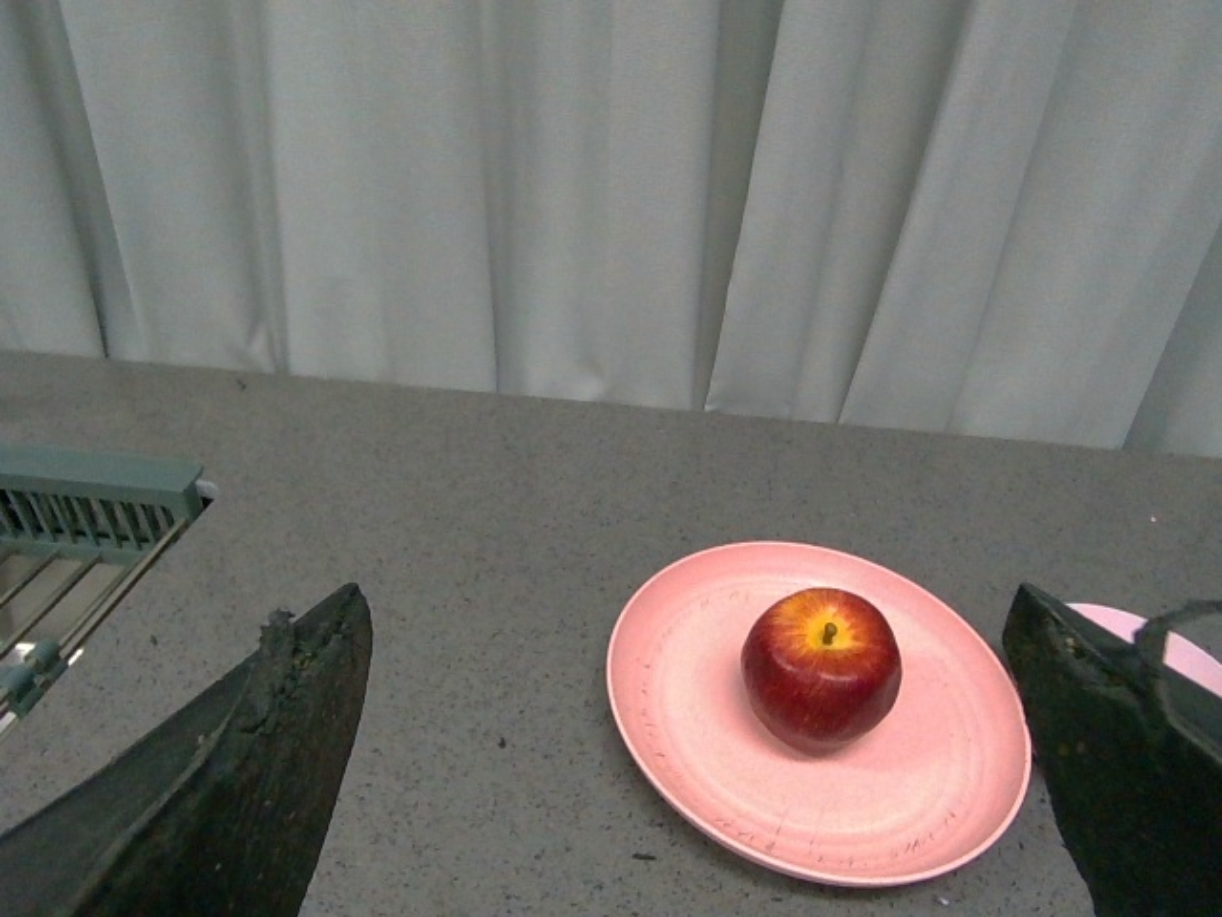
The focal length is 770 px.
Operator: Before I pick it up, is the apple wider than 0.11m?
Robot: No
